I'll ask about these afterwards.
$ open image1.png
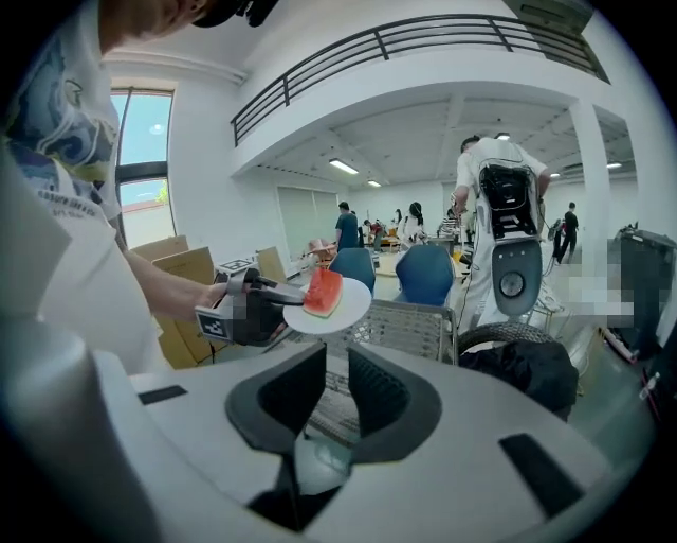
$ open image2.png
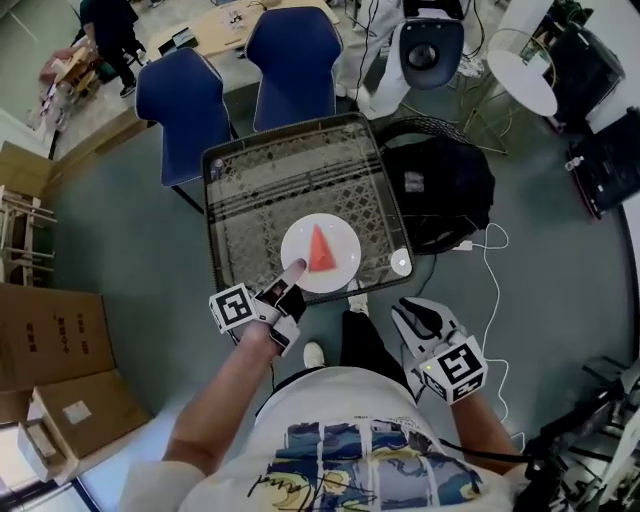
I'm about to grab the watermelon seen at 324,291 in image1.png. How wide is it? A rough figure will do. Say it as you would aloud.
Six centimetres.

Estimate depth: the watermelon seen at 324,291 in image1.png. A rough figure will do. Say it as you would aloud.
Twenty-five centimetres.

